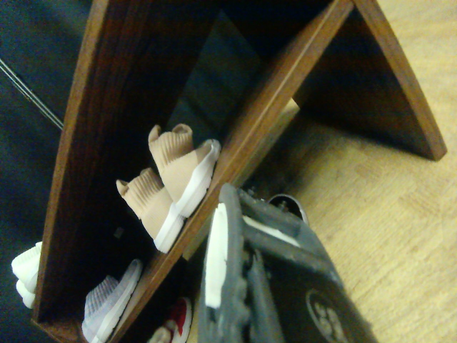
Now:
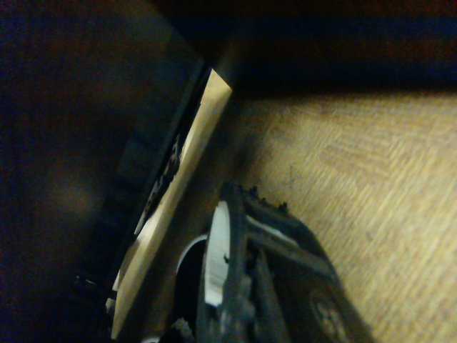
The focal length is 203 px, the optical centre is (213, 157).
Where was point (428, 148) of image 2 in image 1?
[396, 173]
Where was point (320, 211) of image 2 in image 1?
[349, 191]
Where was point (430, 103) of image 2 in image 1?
[404, 156]
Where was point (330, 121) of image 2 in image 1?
[362, 152]
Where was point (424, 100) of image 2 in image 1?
[402, 154]
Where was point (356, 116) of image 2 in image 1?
[375, 153]
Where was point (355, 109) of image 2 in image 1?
[376, 150]
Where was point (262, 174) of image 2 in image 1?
[319, 170]
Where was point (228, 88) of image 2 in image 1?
[296, 106]
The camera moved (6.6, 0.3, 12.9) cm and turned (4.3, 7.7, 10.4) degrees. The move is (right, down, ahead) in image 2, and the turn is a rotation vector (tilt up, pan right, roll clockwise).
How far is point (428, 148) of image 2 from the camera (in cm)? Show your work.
Same point in image 1: (396, 173)
Lens distortion: small
Corrected for the turn = (396, 173) rotated by (-4.3, -7.7, -10.4) degrees = (353, 158)
Parallax in x = 353 - 428 = -75 px
Pixels from centre = 353 - 213 = 140 px
Depth = (focal length * move right - pixels from centre * move ahead) / parallax = (203 * 6.6 - 140 * 12.9) / (-75) = (1339.8 - 1806) / (-75) = -466.2 / (-75) = 6.2 cm
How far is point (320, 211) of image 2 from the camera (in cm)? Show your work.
Same point in image 1: (349, 191)
Lens distortion: small
Corrected for the turn = (349, 191) rotated by (-4.3, -7.7, -10.4) degrees = (319, 182)
Parallax in y = 182 - 211 = -29 px
Pixels from centre = 182 - 157 = 25 px
Depth = (focal length * move down - pixels from centre * move ahead) / parallax = (203 * 0.3 - 25 * 12.9) / (-29) = (60.9 - 322.5) / (-29) = -261.6 / (-29) = 9.0 cm
